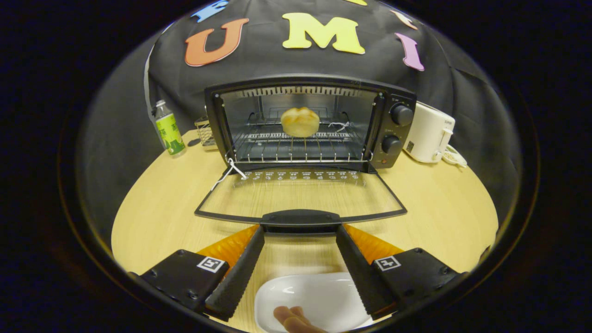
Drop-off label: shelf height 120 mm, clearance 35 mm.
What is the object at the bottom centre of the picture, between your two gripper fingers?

It is a white dish with something brown in it.

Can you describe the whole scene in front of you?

You are facing a light wooden table with an open black toaster oven that has a round, golden piece of food inside. A bottle and a white appliance stand on either side of the oven, and a white dish is in front of it. Behind the table is a dark cloth with colourful letters on it.

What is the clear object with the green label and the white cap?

It is a plastic bottle.

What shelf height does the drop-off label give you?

120 mm

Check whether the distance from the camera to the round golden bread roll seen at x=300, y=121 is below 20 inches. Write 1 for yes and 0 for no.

1

